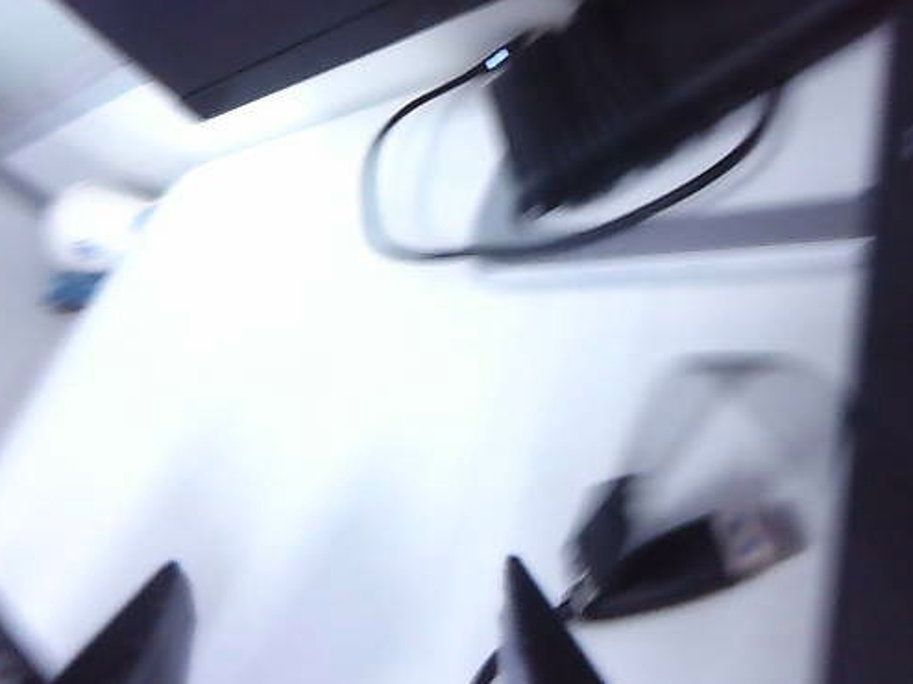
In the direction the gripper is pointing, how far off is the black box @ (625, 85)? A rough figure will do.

0.21 m

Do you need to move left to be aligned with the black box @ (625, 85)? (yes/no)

No

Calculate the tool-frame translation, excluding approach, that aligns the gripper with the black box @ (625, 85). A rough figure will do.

0.07 m to the right, then 0.02 m down

